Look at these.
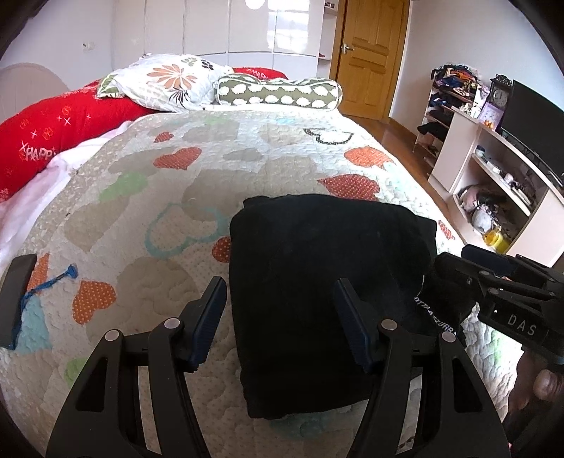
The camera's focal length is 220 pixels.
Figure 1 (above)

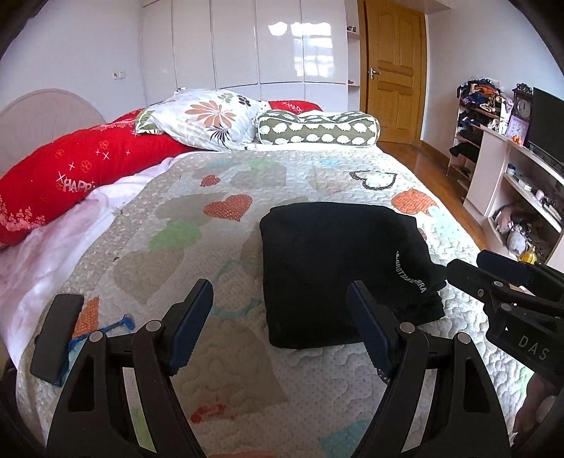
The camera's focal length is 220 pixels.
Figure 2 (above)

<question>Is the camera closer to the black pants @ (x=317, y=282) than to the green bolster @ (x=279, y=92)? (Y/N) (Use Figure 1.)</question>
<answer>Y</answer>
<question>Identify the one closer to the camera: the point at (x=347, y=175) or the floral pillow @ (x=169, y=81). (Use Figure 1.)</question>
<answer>the point at (x=347, y=175)</answer>
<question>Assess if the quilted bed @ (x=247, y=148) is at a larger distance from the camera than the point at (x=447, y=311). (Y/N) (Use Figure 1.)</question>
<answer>Y</answer>
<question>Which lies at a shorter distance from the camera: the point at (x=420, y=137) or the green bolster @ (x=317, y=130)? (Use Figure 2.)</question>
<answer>the green bolster @ (x=317, y=130)</answer>
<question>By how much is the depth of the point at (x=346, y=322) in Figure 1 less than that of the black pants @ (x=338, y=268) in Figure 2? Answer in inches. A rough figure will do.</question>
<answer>5 in</answer>
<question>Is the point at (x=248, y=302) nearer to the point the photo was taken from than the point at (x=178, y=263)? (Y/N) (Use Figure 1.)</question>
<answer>Y</answer>
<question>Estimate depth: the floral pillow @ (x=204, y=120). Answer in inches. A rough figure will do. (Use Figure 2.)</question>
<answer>~24 in</answer>
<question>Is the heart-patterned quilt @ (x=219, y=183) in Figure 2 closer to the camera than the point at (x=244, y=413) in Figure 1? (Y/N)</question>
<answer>N</answer>
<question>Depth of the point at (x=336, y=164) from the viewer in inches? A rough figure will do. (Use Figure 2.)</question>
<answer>~21 in</answer>
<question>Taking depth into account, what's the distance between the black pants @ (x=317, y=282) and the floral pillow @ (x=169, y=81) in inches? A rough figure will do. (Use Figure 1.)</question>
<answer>~29 in</answer>
